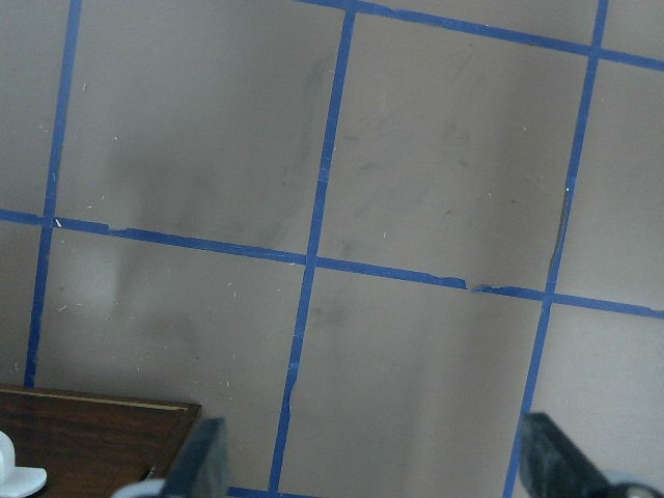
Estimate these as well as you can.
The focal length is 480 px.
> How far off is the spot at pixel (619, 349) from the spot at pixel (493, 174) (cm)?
22.0 centimetres
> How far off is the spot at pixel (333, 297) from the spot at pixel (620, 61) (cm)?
35.2 centimetres
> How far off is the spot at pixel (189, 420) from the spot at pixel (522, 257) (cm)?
34.5 centimetres
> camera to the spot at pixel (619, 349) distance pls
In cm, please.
48.1 centimetres
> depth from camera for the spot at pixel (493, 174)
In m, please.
0.456 metres
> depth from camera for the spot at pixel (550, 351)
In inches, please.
18.8 inches
